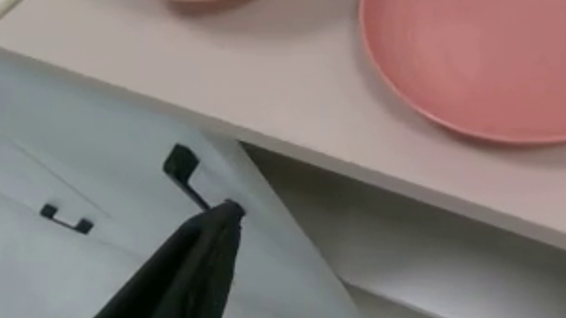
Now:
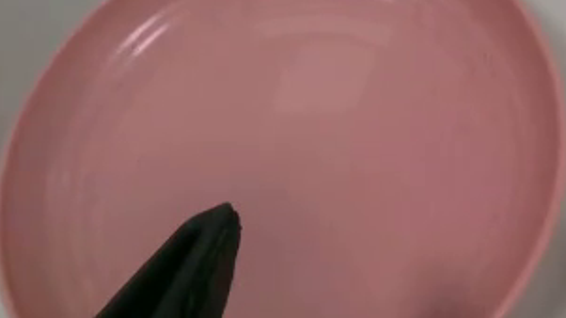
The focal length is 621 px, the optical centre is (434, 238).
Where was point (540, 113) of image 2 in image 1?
out of view
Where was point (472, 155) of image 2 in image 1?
out of view
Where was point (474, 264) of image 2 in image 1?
out of view
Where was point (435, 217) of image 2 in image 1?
out of view
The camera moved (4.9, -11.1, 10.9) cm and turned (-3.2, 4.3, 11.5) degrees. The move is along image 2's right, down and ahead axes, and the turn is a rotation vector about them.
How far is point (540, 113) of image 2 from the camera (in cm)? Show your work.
Same point in image 1: out of view, so can't triangulate
Depth ≈ 17.6 cm
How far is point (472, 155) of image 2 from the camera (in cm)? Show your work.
Same point in image 1: out of view, so can't triangulate
Depth ≈ 18.8 cm
